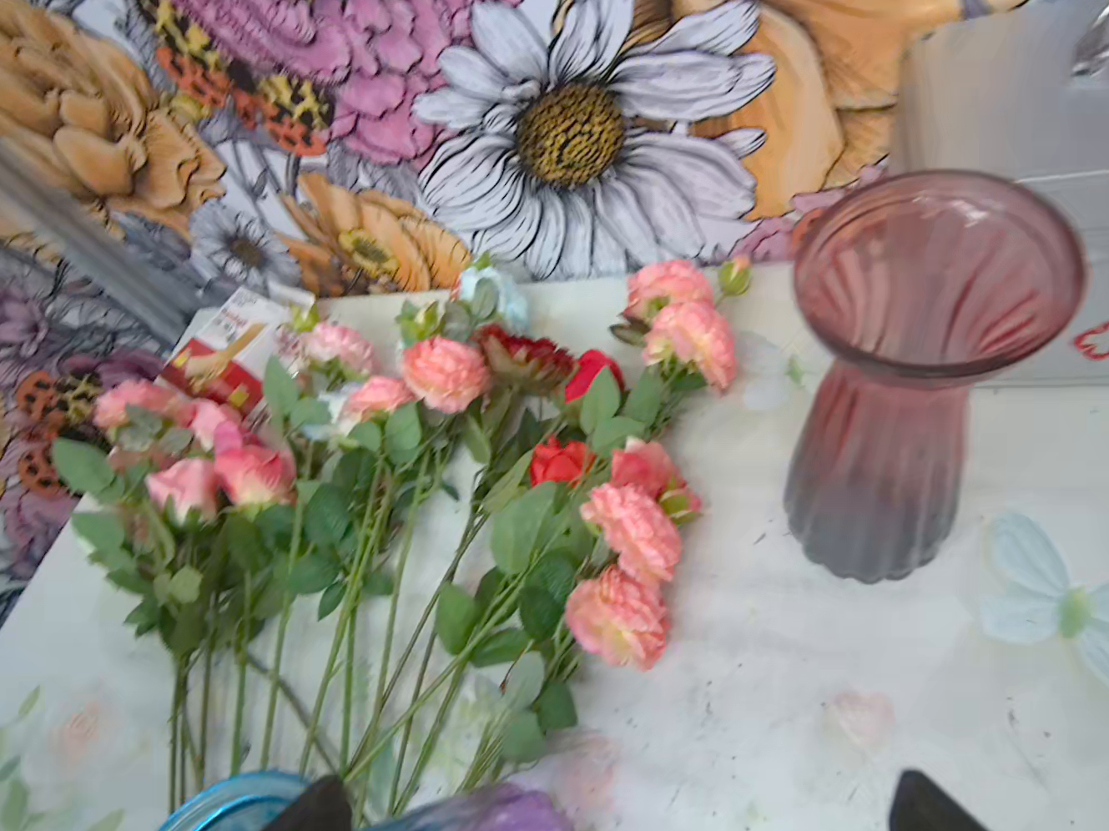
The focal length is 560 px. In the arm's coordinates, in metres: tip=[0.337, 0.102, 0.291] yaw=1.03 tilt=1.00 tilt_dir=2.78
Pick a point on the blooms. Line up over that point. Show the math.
Blooms: at (441, 373)
Where the gripper would land: (745, 811)
Offset right in the image ≈ -0.206 m
Offset up in the image ≈ 0.285 m
Image right, in the arm's axes = (cos(yaw), sin(yaw)) = (cos(1.03), sin(1.03)) = (0.515, 0.857)
Image up, in the arm's axes = (-sin(yaw), cos(yaw)) = (-0.857, 0.515)
Move = offset right × image right + offset up × image up = -0.206 × (0.515, 0.857) + 0.285 × (-0.857, 0.515) = (-0.350, -0.030) m
Target = tip + move = (0.337, 0.102) + (-0.350, -0.030) = (-0.013, 0.072) m
Distance to move = √((-0.350)² + (-0.030)²) = 0.351 m
Lined up to begin with (within 0.02 m)? 0.351 ≥ 0.02, so no
